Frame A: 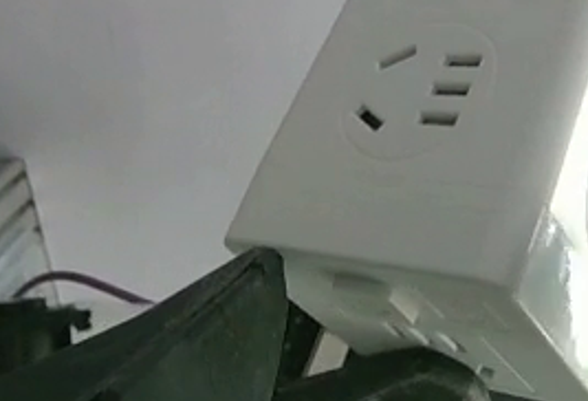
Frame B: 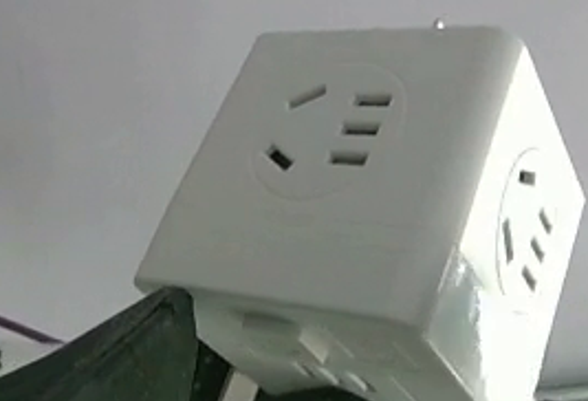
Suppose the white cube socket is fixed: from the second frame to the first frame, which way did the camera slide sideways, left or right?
Left.
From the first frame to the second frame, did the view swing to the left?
No.
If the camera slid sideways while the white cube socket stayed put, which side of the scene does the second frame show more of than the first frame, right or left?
Right.
